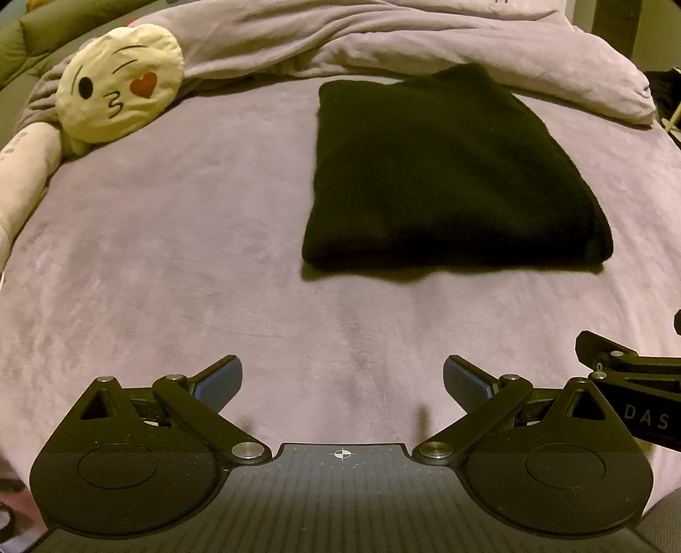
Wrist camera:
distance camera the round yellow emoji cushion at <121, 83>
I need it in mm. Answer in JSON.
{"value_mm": 419}

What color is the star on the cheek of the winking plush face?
It isn't a star but a red heart.

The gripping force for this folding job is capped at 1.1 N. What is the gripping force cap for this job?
1.1 N

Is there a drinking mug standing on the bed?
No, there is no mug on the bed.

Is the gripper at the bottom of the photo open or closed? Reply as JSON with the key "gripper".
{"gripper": "open"}

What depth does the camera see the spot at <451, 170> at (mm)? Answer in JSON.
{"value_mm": 235}

